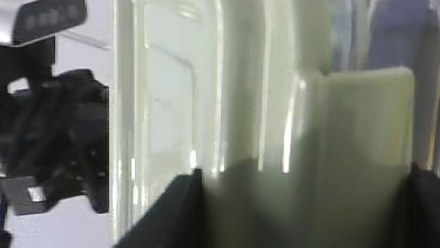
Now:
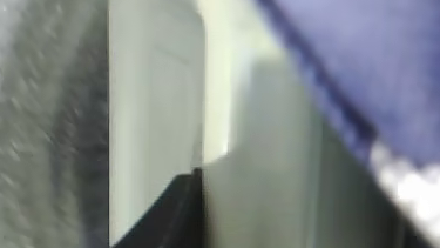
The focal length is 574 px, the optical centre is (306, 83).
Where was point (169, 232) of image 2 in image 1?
on the gripper
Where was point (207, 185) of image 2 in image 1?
moved
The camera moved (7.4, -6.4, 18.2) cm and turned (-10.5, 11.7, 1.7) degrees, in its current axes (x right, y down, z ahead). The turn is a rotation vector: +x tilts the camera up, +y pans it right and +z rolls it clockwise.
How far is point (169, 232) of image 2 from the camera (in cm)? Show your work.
Match in image 1: it moves with the camera, so can't triangulate
Estimated depth ≈ 9.0 cm
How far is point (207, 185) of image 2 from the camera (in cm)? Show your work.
Match in image 1: it moved, so can't triangulate
Estimated depth ≈ 10.6 cm
